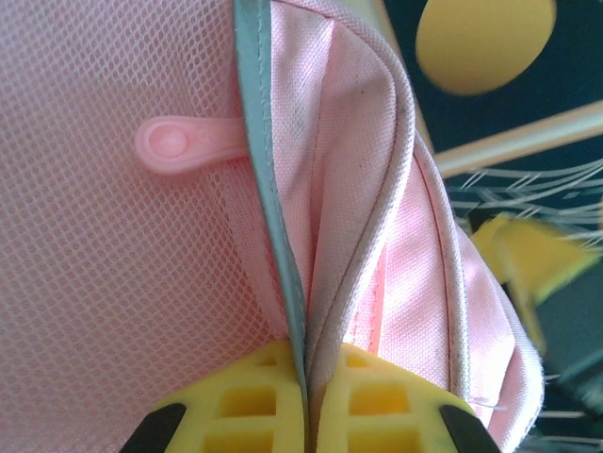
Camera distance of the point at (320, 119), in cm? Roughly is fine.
10 centimeters.
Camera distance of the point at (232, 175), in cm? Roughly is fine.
11 centimeters.
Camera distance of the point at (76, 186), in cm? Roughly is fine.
12 centimeters.
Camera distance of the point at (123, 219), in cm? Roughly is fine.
11 centimeters.
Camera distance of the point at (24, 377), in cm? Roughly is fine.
10 centimeters.
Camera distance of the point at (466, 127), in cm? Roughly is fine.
60 centimeters.
